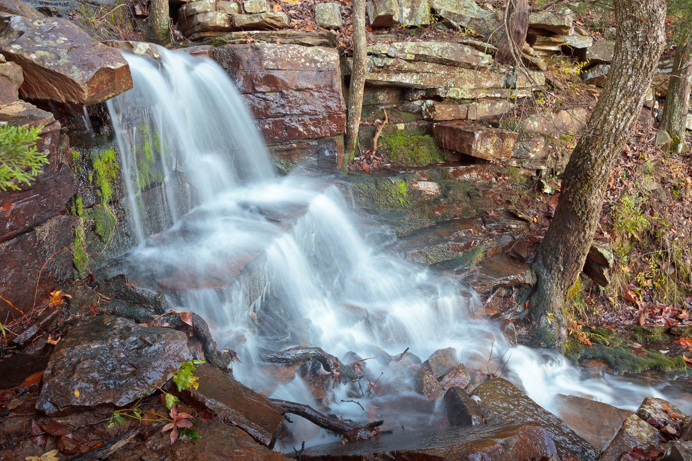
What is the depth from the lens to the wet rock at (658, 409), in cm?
312.9
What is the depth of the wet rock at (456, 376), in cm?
428.5
